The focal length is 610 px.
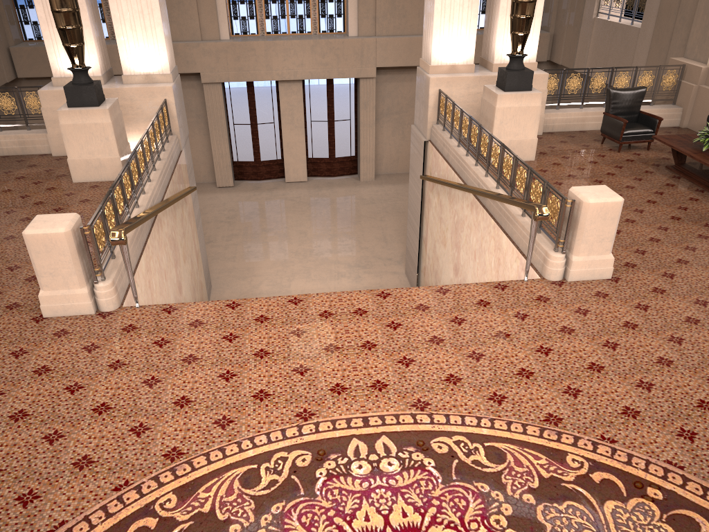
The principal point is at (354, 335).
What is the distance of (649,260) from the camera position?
6.27 m

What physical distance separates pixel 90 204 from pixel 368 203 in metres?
9.08

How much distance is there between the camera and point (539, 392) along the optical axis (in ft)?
14.7

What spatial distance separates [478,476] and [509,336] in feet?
5.45

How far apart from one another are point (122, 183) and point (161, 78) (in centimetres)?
383

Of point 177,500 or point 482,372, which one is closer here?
point 177,500

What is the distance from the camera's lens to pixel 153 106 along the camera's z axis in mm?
9271

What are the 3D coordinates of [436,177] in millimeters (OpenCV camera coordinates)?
(1238, -2388, 9201)

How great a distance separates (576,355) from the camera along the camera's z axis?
4880 mm

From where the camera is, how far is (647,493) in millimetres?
3674

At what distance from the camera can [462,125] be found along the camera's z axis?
8.60 meters

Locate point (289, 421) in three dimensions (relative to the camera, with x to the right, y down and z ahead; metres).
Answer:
(-0.45, 0.59, 4.24)

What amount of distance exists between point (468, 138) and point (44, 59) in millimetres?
11696

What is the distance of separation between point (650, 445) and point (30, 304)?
5296 millimetres

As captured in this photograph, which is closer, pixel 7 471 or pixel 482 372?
pixel 7 471

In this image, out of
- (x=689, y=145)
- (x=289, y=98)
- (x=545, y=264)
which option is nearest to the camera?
(x=545, y=264)

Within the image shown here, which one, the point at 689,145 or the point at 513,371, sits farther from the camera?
the point at 689,145

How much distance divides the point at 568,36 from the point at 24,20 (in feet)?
44.1

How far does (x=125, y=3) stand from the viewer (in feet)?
28.7

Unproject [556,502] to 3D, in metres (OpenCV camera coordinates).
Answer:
(1.20, 0.99, 3.62)

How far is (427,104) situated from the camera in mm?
9835

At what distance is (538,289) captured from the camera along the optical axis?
5.78 meters

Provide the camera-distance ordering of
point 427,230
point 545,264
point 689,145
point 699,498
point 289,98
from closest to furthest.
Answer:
point 699,498 → point 545,264 → point 689,145 → point 427,230 → point 289,98
